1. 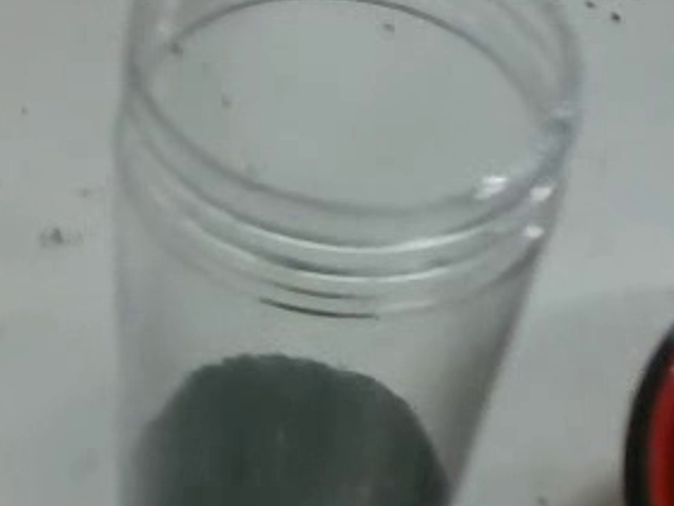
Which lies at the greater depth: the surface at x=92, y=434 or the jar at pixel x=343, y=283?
The surface at x=92, y=434.
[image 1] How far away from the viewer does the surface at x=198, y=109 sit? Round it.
19cm.
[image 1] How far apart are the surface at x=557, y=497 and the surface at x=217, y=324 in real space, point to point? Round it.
19cm.
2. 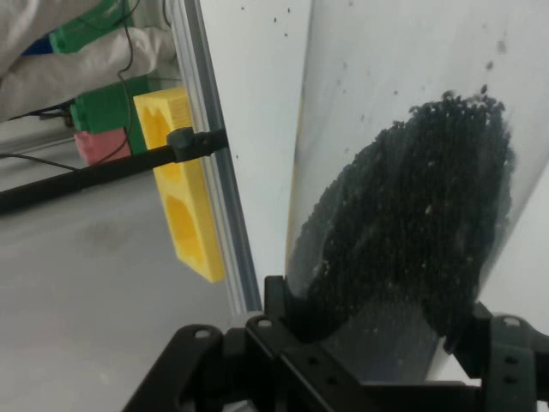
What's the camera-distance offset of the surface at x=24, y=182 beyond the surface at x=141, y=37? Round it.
51cm.
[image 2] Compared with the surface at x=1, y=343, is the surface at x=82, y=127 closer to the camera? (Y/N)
N.
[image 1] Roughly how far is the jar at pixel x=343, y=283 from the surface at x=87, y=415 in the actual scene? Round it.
19cm.
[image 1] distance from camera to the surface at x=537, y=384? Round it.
39cm.
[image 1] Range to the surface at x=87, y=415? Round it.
37cm.
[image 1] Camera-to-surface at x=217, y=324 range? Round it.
20cm.
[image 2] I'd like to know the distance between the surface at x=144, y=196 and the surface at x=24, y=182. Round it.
88cm.
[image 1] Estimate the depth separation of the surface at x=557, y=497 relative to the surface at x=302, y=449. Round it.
15cm.
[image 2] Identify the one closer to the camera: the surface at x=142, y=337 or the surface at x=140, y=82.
The surface at x=142, y=337.
